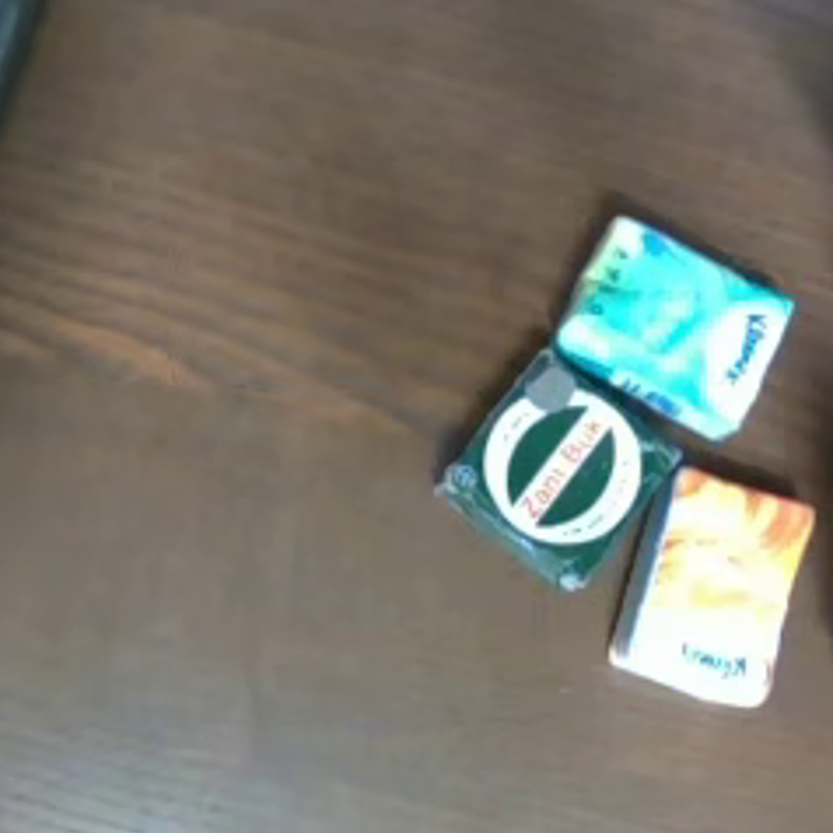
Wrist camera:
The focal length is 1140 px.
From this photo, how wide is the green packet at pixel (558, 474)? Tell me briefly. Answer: Just about 63 mm.
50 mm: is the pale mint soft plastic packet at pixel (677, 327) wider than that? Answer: yes
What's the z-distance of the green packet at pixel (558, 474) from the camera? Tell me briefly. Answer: It's roughly 401 mm from the lens.
